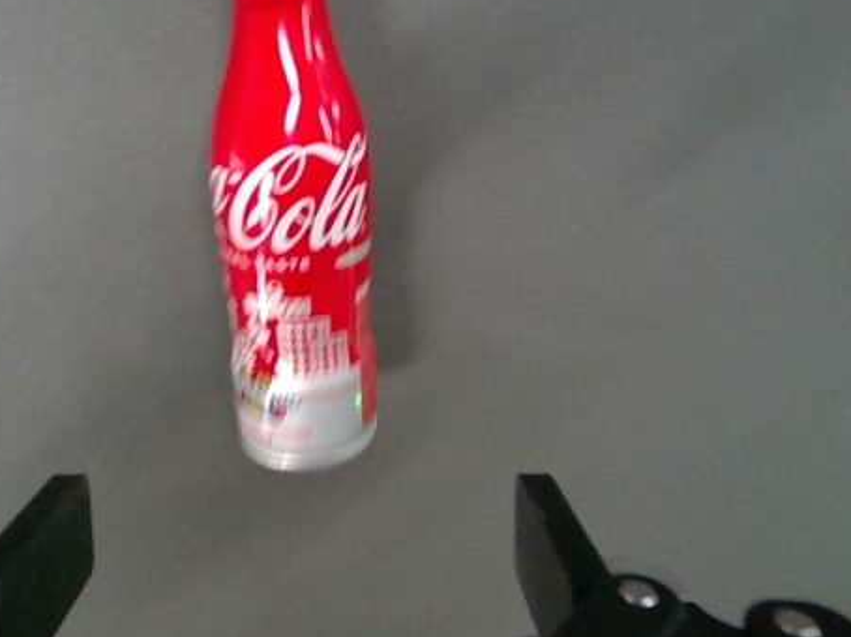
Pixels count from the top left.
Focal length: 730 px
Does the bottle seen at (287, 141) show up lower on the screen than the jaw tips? no
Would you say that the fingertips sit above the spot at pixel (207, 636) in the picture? yes
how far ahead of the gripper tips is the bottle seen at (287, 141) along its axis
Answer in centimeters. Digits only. 4.5
